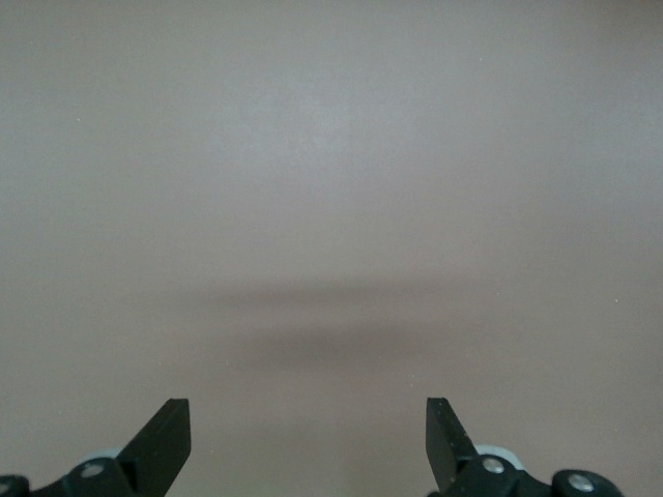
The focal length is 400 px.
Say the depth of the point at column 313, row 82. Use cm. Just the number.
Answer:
55.9
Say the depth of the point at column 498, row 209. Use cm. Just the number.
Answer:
59.4
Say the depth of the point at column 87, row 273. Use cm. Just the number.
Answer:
58.9
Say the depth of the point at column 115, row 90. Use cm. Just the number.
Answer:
55.3
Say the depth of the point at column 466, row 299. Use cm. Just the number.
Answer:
61.3
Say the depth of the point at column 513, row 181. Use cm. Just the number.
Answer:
58.9
